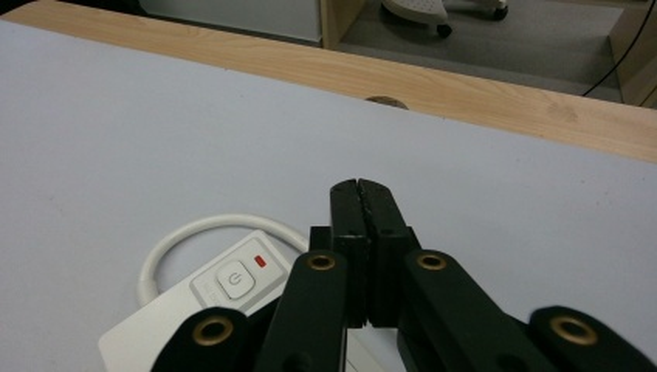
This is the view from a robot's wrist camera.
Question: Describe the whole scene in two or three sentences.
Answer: A black gripper with closed jaws reaches over a pale surface with a wood-coloured edge. Partly beneath it lies a white power strip with a power button, a small red part and a curved white cable. Beyond the edge are a grey floor and the wheeled base of a chair.

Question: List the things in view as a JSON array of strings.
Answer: ["black gripper", "white power strip", "white cable", "pale tabletop", "wood-coloured edge", "grey floor", "chair base with wheels", "thin black cable"]

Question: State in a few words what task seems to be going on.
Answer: Possibly reaching for or handling a power strip

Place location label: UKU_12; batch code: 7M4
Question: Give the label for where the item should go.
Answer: UKU_12

Question: Let me know the depth of the power strip located at (154, 330). I need it in mm.
Answer: Around 144 mm.

